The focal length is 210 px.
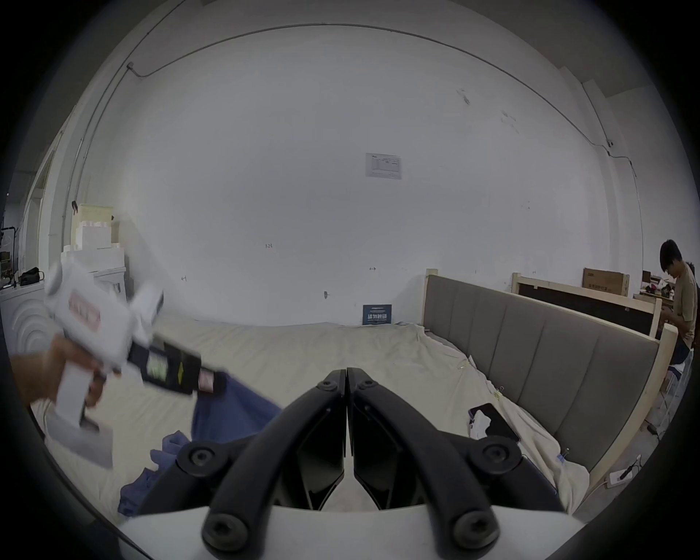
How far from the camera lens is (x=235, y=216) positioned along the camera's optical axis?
1097mm

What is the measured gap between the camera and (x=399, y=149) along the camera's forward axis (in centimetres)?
112.4

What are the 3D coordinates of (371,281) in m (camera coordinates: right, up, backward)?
(0.123, -0.004, -1.215)

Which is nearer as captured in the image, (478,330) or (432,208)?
(478,330)

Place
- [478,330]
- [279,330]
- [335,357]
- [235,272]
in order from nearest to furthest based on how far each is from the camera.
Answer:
[478,330]
[335,357]
[279,330]
[235,272]

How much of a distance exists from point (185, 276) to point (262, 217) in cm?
68.3

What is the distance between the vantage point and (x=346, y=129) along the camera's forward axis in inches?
42.64

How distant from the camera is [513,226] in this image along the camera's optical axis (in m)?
1.242

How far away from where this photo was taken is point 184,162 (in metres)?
1.003

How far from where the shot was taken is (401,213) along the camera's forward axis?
1.177 m

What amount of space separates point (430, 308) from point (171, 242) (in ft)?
5.650

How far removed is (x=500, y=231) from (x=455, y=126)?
844 millimetres

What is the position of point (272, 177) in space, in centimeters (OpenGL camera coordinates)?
(-46.5, 62.2, -109.0)

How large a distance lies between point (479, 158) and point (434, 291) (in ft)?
3.565

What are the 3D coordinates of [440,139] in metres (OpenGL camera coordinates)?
(0.621, 0.975, -1.124)

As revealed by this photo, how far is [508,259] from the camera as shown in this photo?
50.31 inches

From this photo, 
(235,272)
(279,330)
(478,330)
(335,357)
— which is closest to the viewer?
(478,330)

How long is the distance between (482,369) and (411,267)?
0.764m

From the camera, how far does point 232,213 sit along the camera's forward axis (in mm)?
1093

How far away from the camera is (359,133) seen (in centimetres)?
109.3

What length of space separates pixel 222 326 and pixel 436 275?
1237mm

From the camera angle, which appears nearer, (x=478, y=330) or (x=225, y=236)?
(x=478, y=330)
